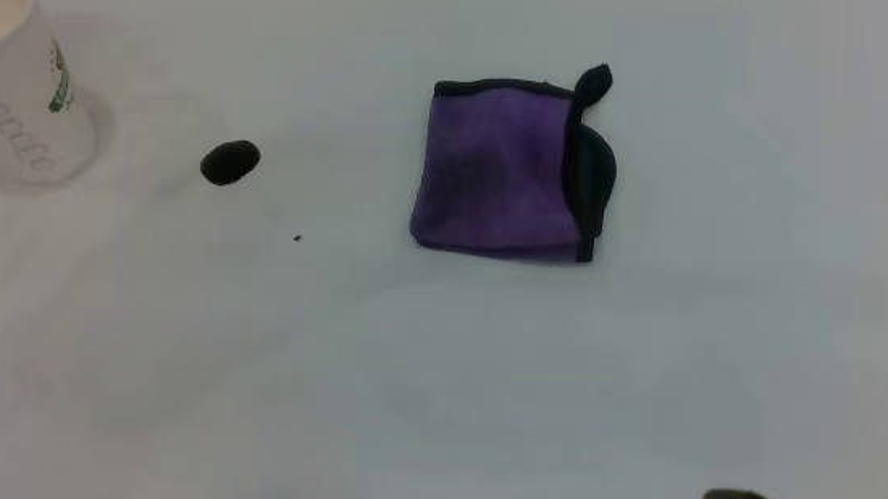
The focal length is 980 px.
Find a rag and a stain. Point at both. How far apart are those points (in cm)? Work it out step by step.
Rag: at (507, 170), depth ≈ 58.4 cm
Stain: at (231, 163), depth ≈ 61.4 cm
Offset in the image plane ≈ 17.2 cm
Depth offset = 61.4 - 58.4 = 3.0 cm
Total distance = √(offset in the image plane² + depth offset²) = √(17.2² + 3.0²) = 17.5 cm
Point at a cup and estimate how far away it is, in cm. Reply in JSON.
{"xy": [29, 78], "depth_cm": 55.2}
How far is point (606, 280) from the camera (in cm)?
55.2
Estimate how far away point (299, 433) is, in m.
0.512
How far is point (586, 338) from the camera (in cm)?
53.2
